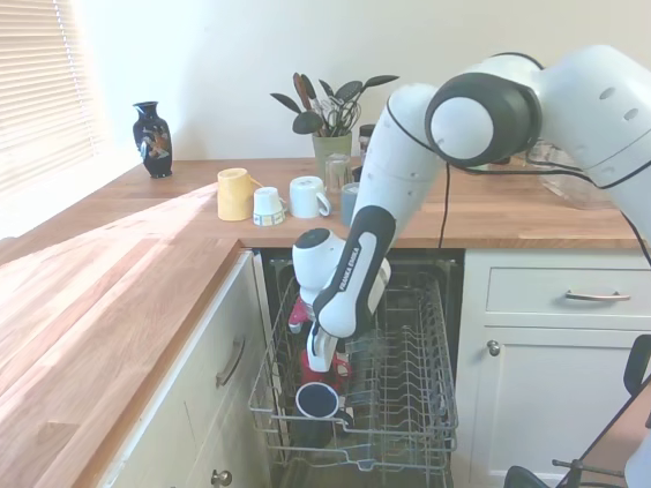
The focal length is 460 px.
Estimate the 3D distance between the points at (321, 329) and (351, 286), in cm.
20.1
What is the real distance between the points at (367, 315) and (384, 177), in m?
0.227
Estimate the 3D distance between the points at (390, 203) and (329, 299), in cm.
19.2
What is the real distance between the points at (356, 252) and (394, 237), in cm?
6.2
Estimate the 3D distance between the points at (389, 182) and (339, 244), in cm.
20.3
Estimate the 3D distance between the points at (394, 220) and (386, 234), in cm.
2.4
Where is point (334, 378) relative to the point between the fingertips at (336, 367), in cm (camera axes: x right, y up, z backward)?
-0.7, -0.4, 5.7
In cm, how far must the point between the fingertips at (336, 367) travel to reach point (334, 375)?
6.2
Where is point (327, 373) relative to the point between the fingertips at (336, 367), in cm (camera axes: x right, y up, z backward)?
-2.2, 1.1, 6.7
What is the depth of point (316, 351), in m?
0.855
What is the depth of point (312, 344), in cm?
84.1
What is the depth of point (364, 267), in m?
0.696
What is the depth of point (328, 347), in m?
0.885
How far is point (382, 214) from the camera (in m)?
0.658
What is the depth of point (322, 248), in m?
0.813
